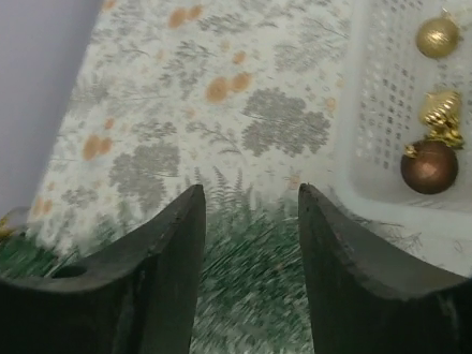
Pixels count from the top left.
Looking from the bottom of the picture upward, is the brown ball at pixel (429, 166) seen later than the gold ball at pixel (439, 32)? no
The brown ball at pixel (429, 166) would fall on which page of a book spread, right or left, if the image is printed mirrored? left
